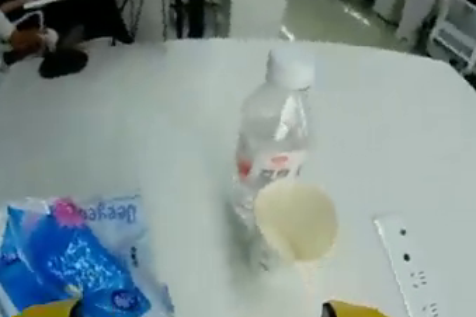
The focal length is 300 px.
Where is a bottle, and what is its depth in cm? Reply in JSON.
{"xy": [271, 149], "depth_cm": 21.4}
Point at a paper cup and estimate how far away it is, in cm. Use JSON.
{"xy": [296, 222], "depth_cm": 21.8}
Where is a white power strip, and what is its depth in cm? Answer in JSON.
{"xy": [419, 285], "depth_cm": 24.0}
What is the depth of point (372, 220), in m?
0.30
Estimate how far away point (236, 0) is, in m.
1.71
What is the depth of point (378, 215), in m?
0.30
